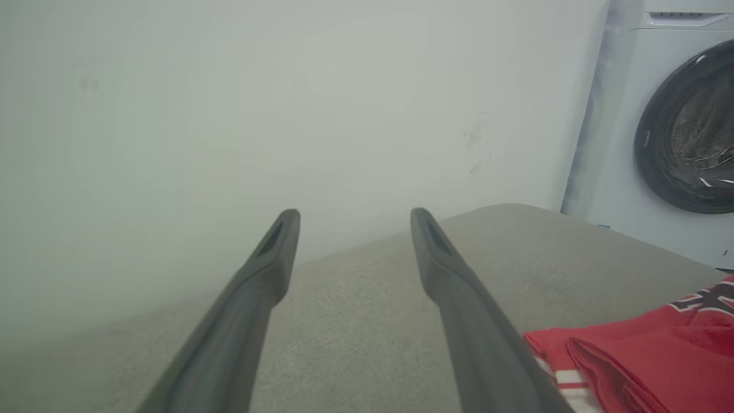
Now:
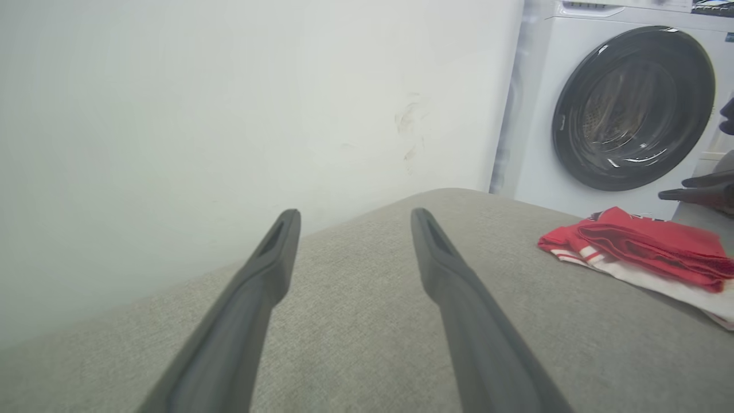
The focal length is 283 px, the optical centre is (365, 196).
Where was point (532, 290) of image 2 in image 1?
[572, 302]
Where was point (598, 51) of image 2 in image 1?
[694, 62]
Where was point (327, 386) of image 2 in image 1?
[402, 344]
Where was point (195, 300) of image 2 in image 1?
[308, 280]
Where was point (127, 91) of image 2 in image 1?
[259, 125]
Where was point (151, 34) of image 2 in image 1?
[277, 83]
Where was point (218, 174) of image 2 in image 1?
[316, 185]
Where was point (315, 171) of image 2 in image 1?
[389, 183]
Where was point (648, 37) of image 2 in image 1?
out of view
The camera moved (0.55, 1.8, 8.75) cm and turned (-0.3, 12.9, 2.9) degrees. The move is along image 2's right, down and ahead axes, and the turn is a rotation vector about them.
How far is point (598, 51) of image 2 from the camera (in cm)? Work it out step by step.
In image 1: (694, 62)
Lens distortion: too large to triangulate
Estimated depth ≈ 78.7 cm
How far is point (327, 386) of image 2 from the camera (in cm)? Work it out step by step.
In image 1: (402, 344)
Lens distortion: small
Without the rotation = (402, 344) rotated by (0.3, -12.9, -2.9) degrees = (345, 341)
Shift in y = 341 - 386 = -45 px
Pixels from centre = 341 - 196 = 145 px
Depth = (focal length · move down - pixels from centre · move ahead) / shift = (283 · 1.8 - 145 · 8.75) / (-45) = (509.4 - 1268.75) / (-45) = -759.35 / (-45) = 16.9 cm
